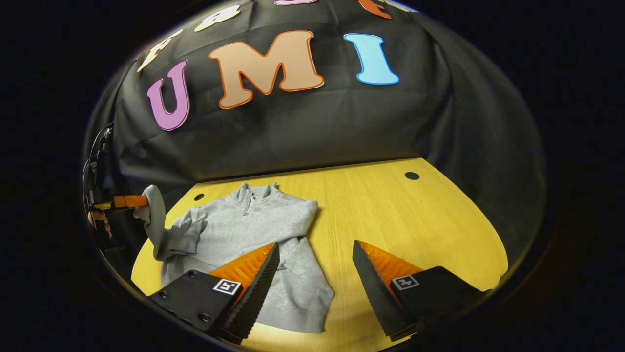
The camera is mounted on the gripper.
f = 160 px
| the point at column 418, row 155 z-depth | 59.2 cm. |
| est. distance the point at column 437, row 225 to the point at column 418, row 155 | 43.9 cm. |
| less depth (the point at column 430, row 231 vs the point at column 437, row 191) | The point at column 430, row 231. |
